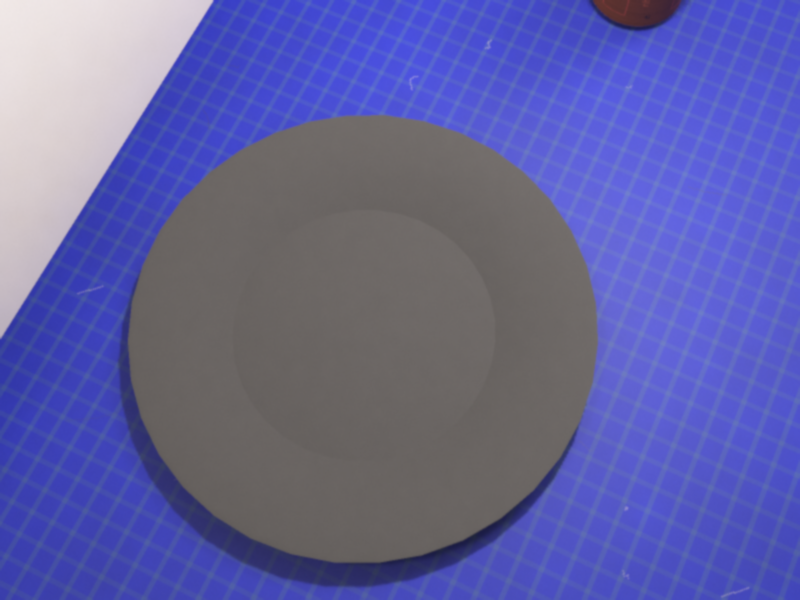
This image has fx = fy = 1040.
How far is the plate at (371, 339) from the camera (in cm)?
51.4
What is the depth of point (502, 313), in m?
0.526
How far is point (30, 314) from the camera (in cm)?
53.9
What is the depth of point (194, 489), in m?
0.489
